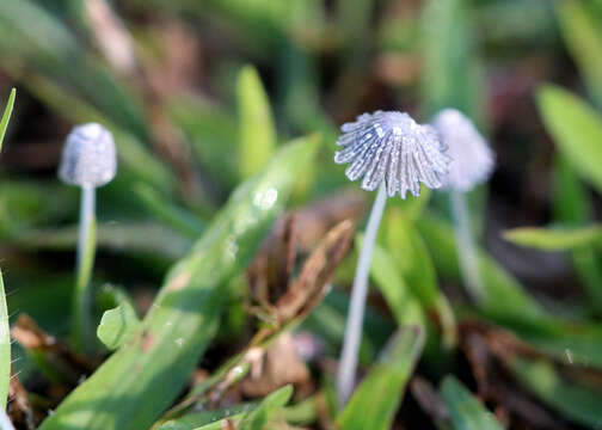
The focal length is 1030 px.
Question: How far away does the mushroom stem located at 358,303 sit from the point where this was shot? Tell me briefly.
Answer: The camera is 106 millimeters from the mushroom stem located at 358,303.

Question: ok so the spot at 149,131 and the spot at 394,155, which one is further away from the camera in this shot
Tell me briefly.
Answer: The spot at 149,131 is farther.

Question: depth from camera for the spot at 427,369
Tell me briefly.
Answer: Estimated at 123 millimeters.

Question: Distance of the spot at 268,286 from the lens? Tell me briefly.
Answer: Maybe 115 millimeters.

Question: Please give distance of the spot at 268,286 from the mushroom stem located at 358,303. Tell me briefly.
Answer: It comes to 13 millimeters.

